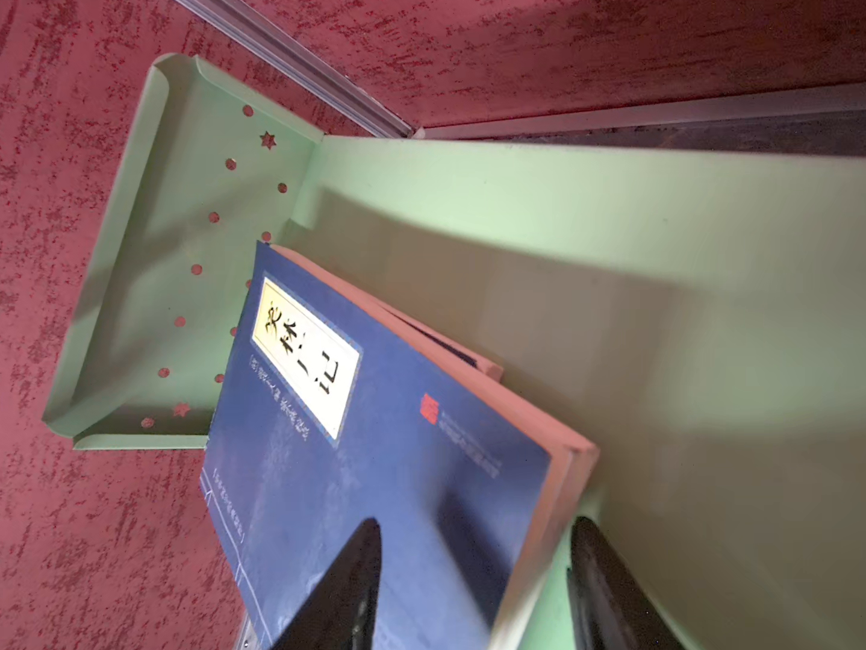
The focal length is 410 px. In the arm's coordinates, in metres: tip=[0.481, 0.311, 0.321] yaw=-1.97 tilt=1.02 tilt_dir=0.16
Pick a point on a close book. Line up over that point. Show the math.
Close book: pixel (368, 422)
Spot straight below the gripper: (470, 547)
Gap right in the image ≈ -0.041 m
Gap up in the image ≈ 0.030 m
Image right, in the arm's axes = (cos(yaw), sin(yaw)) = (cos(-1.97), sin(-1.97)) = (-0.389, -0.921)
Image up, in the arm's axes = (-sin(yaw), cos(yaw)) = (0.921, -0.389)
Move = gap right × image right + gap up × image up = -0.041 × (-0.389, -0.921) + 0.030 × (0.921, -0.389) = (0.044, 0.026) m
Target = tip + move = (0.481, 0.311) + (0.044, 0.026) = (0.525, 0.337) m
Distance to move = √(0.044² + 0.026²) = 0.051 m
Already lined up (within 0.02 m)? 0.051 ≥ 0.02, so no
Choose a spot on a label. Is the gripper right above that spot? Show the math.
Label: pixel (308, 352)
Spot straight below the gripper: (470, 547)
Gap right in the image ≈ -0.081 m
Gap up in the image ≈ 0.057 m
Image right, in the arm's axes = (cos(yaw), sin(yaw)) = (cos(-1.97), sin(-1.97)) = (-0.389, -0.921)
Image up, in the arm's axes = (-sin(yaw), cos(yaw)) = (0.921, -0.389)
Move = gap right × image right + gap up × image up = -0.081 × (-0.389, -0.921) + 0.057 × (0.921, -0.389) = (0.084, 0.052) m
Target = tip + move = (0.481, 0.311) + (0.084, 0.052) = (0.565, 0.363) m
Distance to move = √(0.084² + 0.052²) = 0.099 m
Lined up (within 0.02 m)? 0.099 ≥ 0.02, so no
